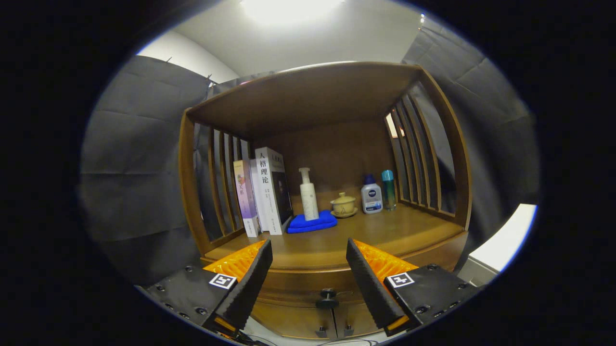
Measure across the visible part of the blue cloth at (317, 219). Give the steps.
Real size ≈ 12.8 cm
Edge pixels: (288, 225), (335, 217)
Size in pixels = √((335 − 288)² + (225 − 217)²) = 48 px
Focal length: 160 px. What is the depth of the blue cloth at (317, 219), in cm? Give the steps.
Distance = focal length × real size / size in pixels = 160 × 12.8 / 48 = 42.7 cm
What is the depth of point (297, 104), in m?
0.35
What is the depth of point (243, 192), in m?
0.39
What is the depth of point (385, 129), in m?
0.54
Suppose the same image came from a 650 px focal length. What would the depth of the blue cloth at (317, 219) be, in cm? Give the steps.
Distance = focal length × real size / size in pixels = 650 × 12.8 / 48 = 173.3 cm
